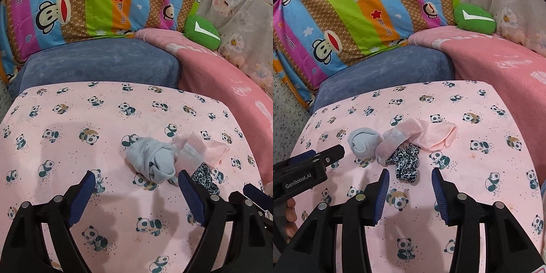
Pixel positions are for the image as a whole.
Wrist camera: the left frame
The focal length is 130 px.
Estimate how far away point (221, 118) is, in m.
0.298
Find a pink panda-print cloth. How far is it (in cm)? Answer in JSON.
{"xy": [71, 147], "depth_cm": 18.8}
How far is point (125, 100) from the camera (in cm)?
26.5
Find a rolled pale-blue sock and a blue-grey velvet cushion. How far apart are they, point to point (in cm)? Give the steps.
Rolled pale-blue sock: pixel (153, 160), depth ≈ 15.1 cm
Blue-grey velvet cushion: pixel (100, 60), depth ≈ 38.5 cm
Difference in the image plane ≈ 33.1 cm
Depth difference = 38.5 − 15.1 = 23.4 cm
Total distance = √(difference in the image plane² + depth difference²) = √(33.1² + 23.4²) = 40.5 cm
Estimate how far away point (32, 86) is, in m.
0.276
